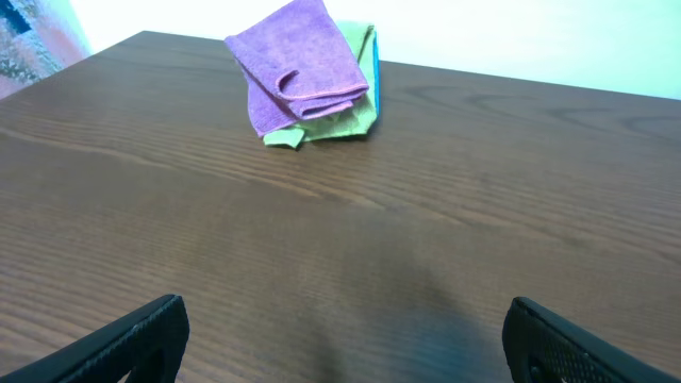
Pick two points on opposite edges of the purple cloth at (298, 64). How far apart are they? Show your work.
Real size ≈ 12.5 cm
Opposite edges: (248, 89), (345, 42)
Size in pixels = √((345 - 248)² + (89 - 42)²) = 108 px
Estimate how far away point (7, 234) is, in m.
0.290
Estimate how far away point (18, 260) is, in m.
0.272
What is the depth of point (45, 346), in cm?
22.4
